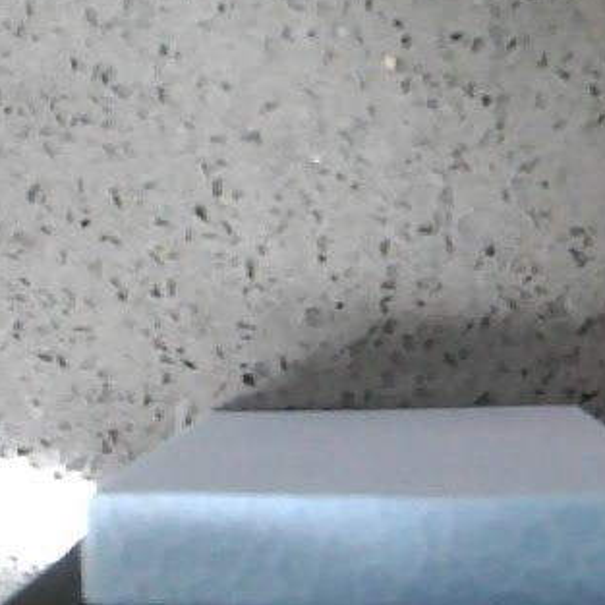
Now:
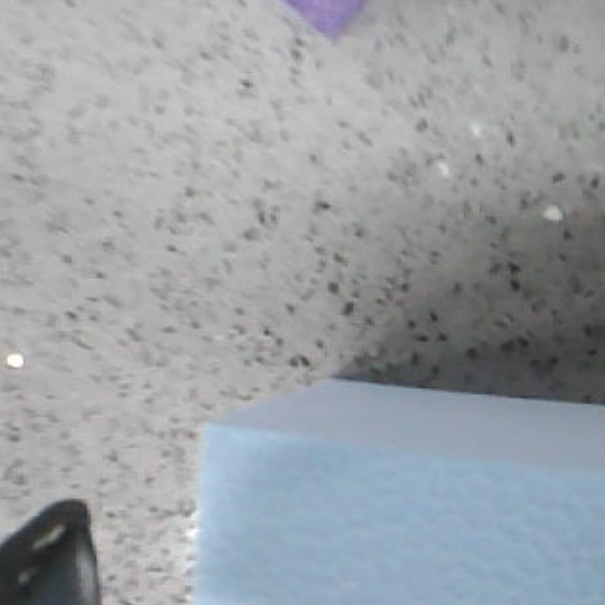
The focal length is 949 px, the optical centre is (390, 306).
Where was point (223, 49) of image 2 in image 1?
out of view
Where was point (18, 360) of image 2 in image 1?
out of view
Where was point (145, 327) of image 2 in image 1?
out of view
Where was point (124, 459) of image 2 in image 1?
out of view
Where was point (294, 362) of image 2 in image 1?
out of view
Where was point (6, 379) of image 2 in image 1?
out of view
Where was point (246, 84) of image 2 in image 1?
out of view
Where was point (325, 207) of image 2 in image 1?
out of view
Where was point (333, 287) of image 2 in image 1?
out of view
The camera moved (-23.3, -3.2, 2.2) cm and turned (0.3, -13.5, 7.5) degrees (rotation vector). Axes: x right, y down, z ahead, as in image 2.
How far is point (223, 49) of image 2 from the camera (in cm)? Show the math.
Same point in image 1: out of view, so can't triangulate
Depth: about 19.5 cm
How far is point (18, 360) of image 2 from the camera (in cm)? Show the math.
Same point in image 1: out of view, so can't triangulate
Depth: about 20.8 cm
